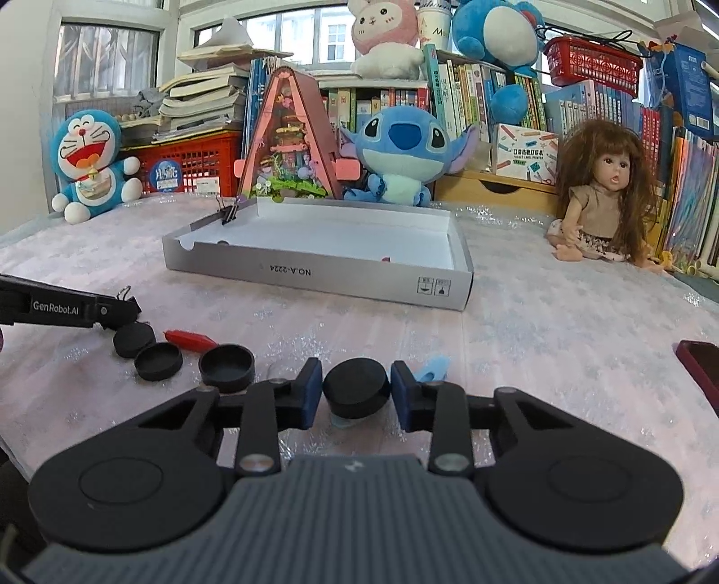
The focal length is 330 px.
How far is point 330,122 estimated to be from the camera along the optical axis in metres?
0.589

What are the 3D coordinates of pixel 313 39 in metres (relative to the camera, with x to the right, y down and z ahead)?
(-0.117, -0.699, 0.759)

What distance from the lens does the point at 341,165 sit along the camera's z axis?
1.692 ft

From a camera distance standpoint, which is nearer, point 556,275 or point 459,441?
point 459,441

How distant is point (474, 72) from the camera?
0.521m

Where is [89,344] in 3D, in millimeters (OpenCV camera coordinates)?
(-204, 45, 195)

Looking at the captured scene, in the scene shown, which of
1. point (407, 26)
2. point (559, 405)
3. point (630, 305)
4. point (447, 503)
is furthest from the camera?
point (407, 26)

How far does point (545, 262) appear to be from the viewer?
0.390m

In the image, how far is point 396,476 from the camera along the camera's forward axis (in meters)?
0.052

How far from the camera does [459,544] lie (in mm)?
36

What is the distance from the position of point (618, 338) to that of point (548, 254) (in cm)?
21.7

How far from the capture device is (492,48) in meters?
0.483

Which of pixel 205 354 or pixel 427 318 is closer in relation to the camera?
pixel 205 354

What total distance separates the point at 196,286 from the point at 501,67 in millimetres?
653

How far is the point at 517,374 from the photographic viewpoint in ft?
0.655

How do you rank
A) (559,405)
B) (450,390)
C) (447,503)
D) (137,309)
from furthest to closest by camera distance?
(137,309), (559,405), (450,390), (447,503)

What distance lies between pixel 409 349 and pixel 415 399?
131mm

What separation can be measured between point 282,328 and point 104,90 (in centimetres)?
89.4

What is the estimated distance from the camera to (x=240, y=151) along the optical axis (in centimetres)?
61.5

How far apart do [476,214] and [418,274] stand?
1.098 ft

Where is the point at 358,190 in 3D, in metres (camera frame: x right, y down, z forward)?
(0.006, -0.143, 0.486)

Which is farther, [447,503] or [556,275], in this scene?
[556,275]

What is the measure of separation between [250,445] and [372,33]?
0.758 metres
